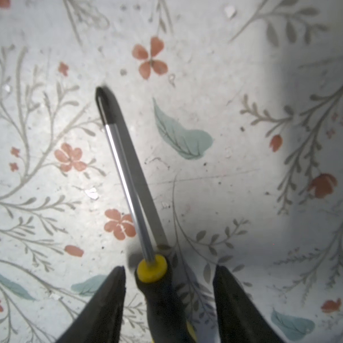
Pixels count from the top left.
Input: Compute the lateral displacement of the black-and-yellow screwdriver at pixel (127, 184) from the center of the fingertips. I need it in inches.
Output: Maybe 0.7 in to the left.
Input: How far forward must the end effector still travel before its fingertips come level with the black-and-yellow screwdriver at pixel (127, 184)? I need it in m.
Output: 0.010 m.
